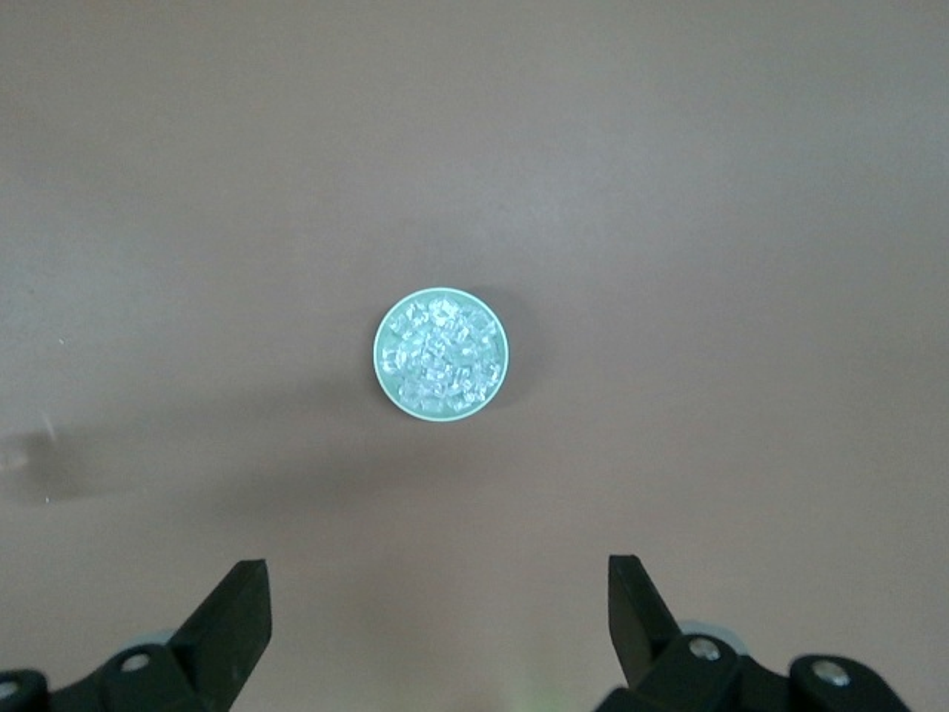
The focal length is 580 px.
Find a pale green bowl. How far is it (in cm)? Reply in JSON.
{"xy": [390, 381], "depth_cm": 57.9}
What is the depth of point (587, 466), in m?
0.646
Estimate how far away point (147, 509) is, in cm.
64.0
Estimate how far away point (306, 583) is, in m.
0.656
